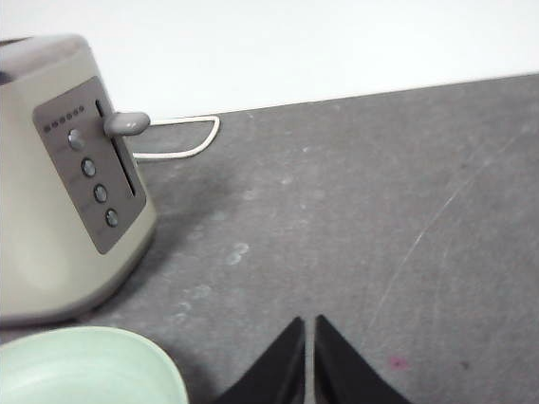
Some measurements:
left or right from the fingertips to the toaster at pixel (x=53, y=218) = left
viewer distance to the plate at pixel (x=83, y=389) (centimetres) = 27
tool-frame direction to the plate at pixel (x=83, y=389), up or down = down
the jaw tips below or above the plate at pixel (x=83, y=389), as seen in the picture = above
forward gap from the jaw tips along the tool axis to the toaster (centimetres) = 16
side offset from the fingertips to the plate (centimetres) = left: 14
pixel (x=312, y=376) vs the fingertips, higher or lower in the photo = lower
